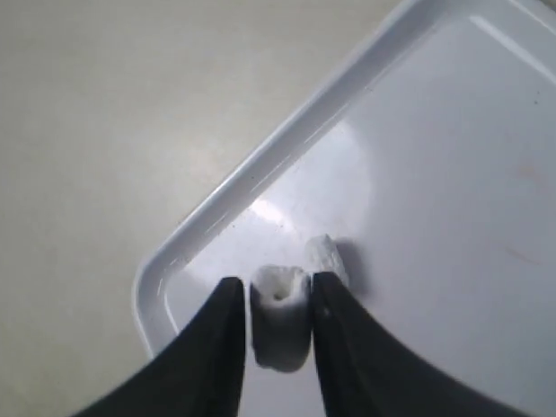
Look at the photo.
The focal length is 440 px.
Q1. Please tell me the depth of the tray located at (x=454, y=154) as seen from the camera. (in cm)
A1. about 19 cm

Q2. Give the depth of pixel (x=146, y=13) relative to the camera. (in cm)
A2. about 32 cm

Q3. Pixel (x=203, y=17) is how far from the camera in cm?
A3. about 29 cm

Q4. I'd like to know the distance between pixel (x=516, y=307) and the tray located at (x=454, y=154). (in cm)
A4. about 6 cm

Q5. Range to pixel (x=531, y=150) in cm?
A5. about 17 cm

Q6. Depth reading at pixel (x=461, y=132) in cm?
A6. about 19 cm

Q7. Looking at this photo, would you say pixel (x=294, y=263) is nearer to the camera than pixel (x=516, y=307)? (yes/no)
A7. no

